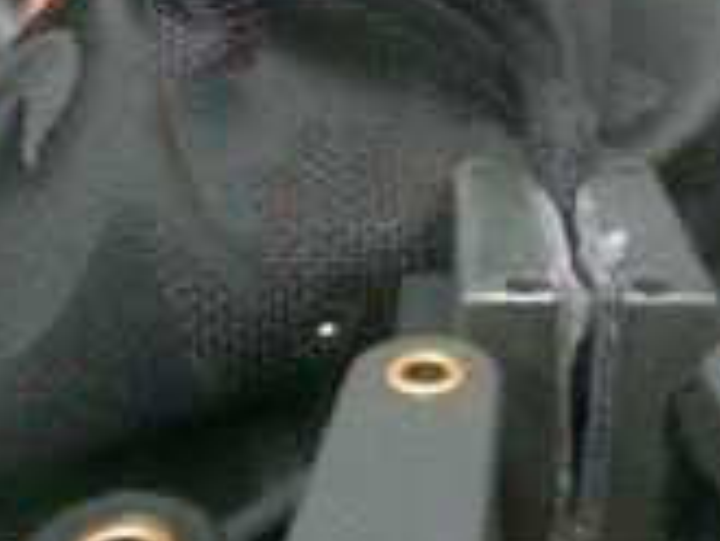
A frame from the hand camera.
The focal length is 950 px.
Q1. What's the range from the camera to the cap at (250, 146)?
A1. 10.9 centimeters

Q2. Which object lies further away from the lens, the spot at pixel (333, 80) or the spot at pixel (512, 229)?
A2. the spot at pixel (333, 80)

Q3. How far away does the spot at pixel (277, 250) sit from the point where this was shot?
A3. 10.2 centimeters

